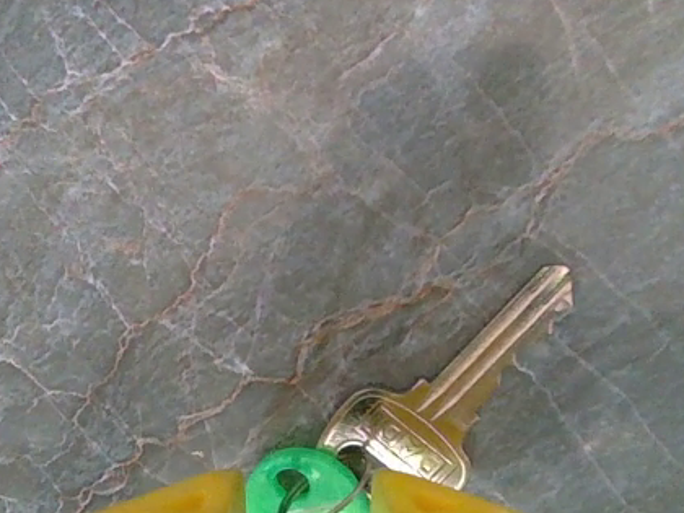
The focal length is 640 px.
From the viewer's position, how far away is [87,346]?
0.377 ft

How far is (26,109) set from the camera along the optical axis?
0.108m

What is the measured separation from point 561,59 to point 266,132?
0.150 feet

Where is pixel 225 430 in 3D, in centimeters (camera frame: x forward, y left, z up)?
(11.4, 2.1, -3.2)

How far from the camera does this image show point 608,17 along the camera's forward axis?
92 mm

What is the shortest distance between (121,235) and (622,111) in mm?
83

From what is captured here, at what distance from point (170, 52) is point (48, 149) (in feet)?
0.093

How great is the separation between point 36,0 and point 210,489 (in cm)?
8.4

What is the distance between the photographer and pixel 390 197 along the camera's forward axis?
0.102 metres

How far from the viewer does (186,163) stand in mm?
105

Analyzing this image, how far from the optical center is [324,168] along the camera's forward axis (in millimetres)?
102

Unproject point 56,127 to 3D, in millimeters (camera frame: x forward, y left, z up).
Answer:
(107, 50, 22)

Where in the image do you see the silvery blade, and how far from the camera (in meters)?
(473, 372), 0.105 meters

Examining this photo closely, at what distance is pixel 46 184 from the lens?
11.0 cm

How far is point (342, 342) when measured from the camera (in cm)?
10.8
